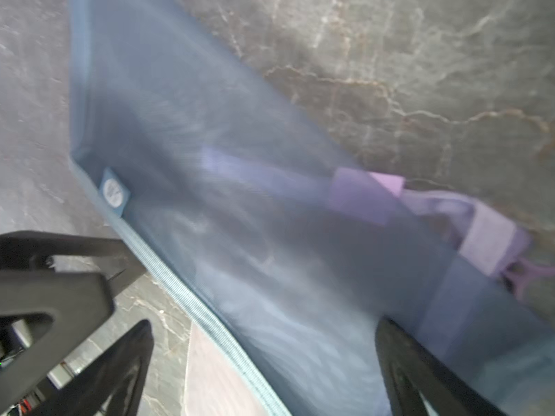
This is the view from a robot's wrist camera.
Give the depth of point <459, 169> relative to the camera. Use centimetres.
8.0 cm from the camera.
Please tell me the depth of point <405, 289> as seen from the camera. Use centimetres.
Roughly 9.2 cm.
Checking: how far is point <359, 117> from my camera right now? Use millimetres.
The camera is 87 mm from point <359, 117>.
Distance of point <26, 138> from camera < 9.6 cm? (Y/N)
N
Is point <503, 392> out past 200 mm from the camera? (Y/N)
N
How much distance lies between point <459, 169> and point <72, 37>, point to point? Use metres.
Just about 0.208 m.
